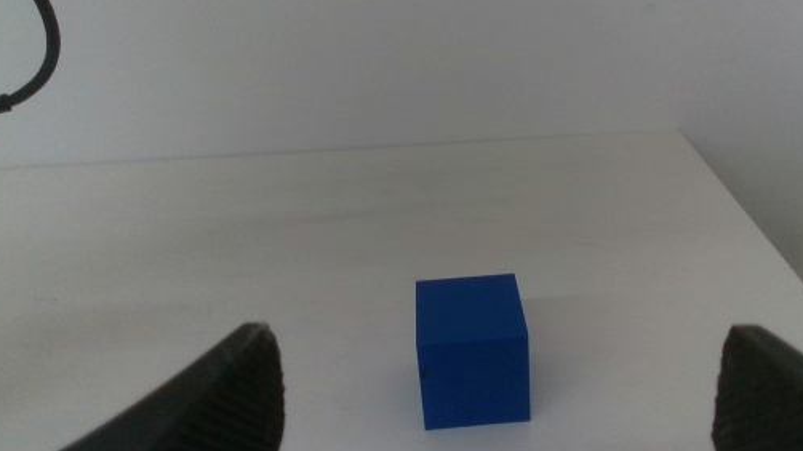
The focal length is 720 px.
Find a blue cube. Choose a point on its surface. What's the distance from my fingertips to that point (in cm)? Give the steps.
Where the fingertips would meet: at (497, 378), depth ≈ 11.9 cm
Blue cube: at (472, 330), depth ≈ 31.9 cm
Ahead = object depth - fingertip depth = 31.9 - 11.9 = 20.0 cm
Right of the fingertips ≈ 0.1 cm
Down from the fingertips ≈ 3.3 cm
Distance = √(ahead² + right² + down²) = √(20.0² + 0.1² + 3.3²) = 20.3 cm
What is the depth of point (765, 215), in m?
0.694
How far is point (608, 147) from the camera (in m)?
0.636
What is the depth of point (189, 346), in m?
0.404
